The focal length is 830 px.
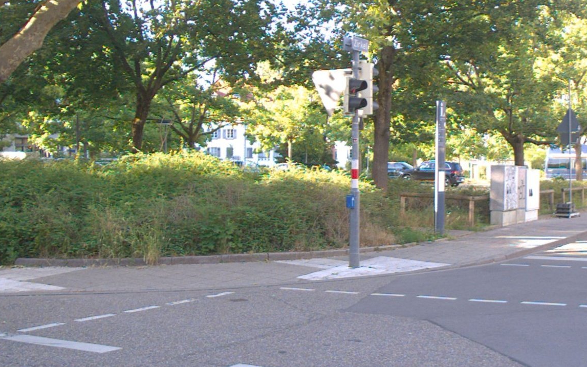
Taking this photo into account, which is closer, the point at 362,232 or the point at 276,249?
the point at 276,249

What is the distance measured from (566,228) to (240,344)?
47.6ft

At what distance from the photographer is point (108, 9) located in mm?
26667

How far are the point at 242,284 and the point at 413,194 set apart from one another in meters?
9.78

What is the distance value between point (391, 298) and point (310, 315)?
1.39 m

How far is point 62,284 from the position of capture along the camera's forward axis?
11550mm

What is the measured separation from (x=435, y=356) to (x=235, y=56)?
74.4 feet

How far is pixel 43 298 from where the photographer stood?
34.9 ft

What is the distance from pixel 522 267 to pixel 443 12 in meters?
10.4

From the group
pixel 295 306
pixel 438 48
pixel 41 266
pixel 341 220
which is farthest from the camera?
pixel 438 48

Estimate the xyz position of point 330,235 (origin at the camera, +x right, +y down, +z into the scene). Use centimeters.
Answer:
(67, 88, 1489)

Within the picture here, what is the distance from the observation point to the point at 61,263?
42.5ft

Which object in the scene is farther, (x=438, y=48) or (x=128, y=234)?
(x=438, y=48)

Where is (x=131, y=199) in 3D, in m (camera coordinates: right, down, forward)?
(-3.04, 0.29, 15.89)

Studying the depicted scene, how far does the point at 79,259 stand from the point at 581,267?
25.9 feet

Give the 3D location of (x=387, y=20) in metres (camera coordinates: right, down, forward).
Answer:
(2.23, -3.66, 19.36)

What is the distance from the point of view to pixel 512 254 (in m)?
14.8

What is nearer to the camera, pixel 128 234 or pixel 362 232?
pixel 128 234

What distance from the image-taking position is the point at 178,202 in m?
13.9

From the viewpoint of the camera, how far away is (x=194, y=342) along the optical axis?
7.63m

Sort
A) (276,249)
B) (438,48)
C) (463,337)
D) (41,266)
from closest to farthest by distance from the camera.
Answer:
(463,337), (41,266), (276,249), (438,48)

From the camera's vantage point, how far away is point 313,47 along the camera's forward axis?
74.8 ft

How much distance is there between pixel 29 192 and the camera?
14.0m
